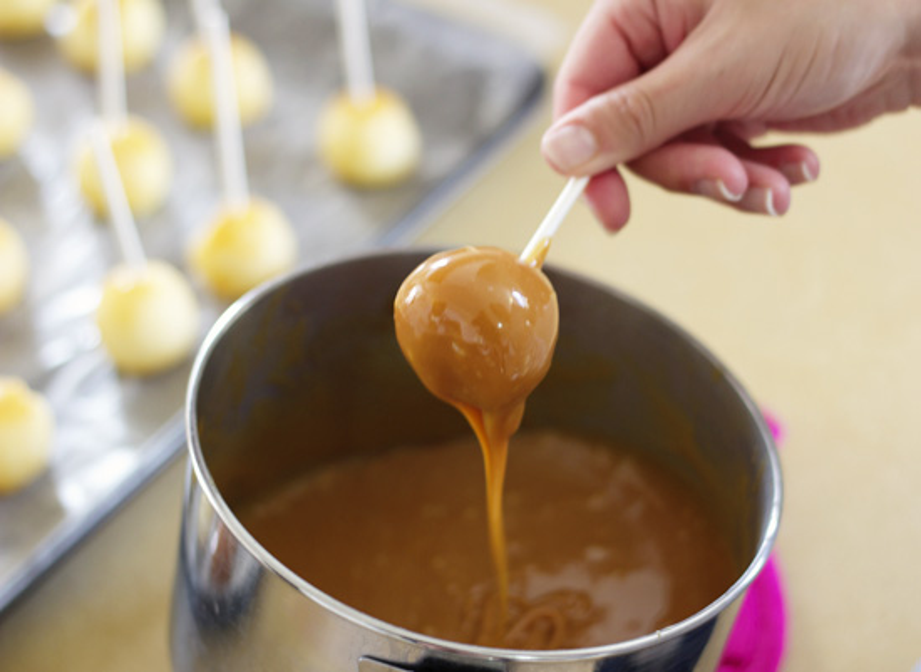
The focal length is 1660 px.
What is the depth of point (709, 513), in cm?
47.6
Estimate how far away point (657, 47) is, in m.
0.520
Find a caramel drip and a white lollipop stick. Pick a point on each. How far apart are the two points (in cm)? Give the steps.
Caramel drip: pixel (496, 481), depth ≈ 44.3 cm
White lollipop stick: pixel (116, 198), depth ≈ 57.7 cm
Offset in the image plane ≈ 15.6 cm
Depth offset = 57.7 - 44.3 = 13.4 cm
Straight-line distance = √(offset in the image plane² + depth offset²) = √(15.6² + 13.4²) = 20.6 cm
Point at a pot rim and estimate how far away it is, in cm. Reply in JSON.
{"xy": [431, 640], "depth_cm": 35.8}
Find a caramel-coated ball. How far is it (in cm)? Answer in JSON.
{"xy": [478, 327], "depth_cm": 40.3}
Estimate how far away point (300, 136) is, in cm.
72.3
